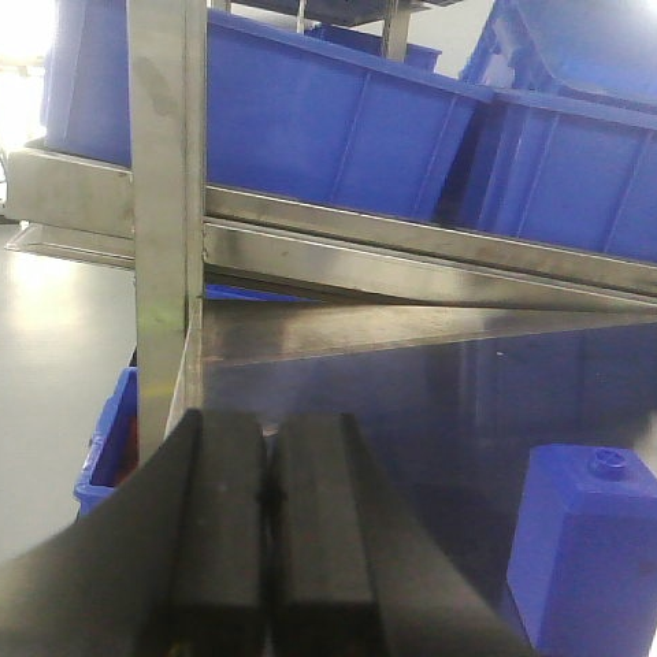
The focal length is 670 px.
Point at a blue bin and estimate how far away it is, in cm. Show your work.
Location: (578, 174)
Edge pixels: (579, 246), (605, 106)
Size in pixels = √((605 - 579)² + (246 - 106)²) = 142 px
Real size ≈ 14.4 cm
Distance = focal length · real size / size in pixels = 670 · 14.4 / 142 = 67.9 cm
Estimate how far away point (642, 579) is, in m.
0.254
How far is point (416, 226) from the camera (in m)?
0.686
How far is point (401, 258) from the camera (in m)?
0.667
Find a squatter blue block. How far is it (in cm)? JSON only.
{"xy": [600, 527], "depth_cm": 24.8}
